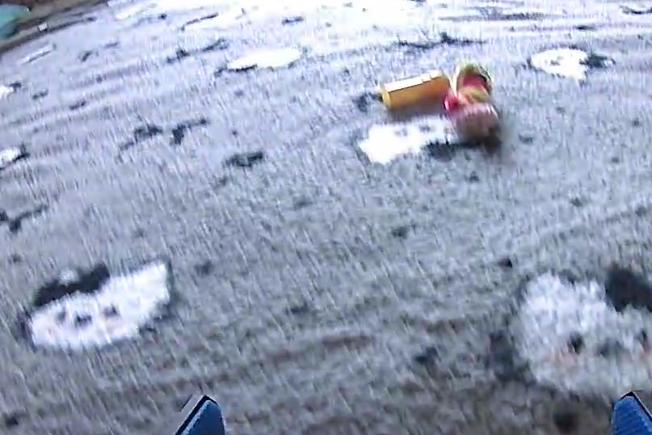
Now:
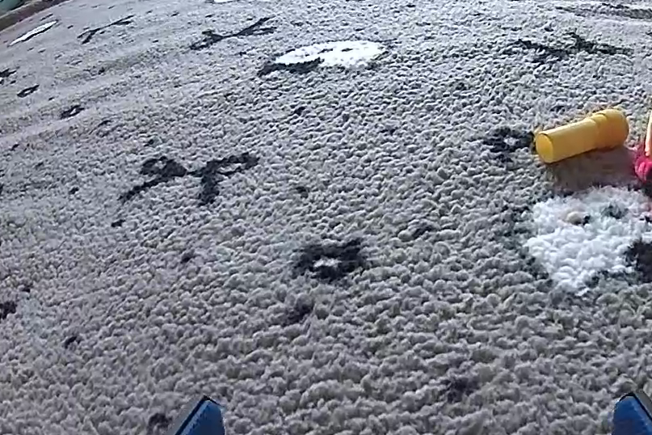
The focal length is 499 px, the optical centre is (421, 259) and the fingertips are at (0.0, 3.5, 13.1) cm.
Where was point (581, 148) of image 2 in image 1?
[413, 98]
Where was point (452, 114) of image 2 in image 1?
[335, 87]
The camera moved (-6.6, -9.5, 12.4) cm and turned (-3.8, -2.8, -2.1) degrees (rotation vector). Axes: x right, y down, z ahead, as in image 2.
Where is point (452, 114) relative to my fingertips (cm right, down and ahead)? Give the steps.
Match in image 1: (335, 87)
Lens distortion: too large to triangulate
Estimated depth ≈ 27.9 cm
Right of the camera ≈ 1.7 cm
Down from the camera ≈ -8.4 cm
From the fingertips = (right, down, depth) - fingertips = (1.7, -8.4, 27.9) - (0.0, 3.5, 13.1) = (1.7, -11.9, 14.8) cm
Would the fingertips close on that exact spot? no
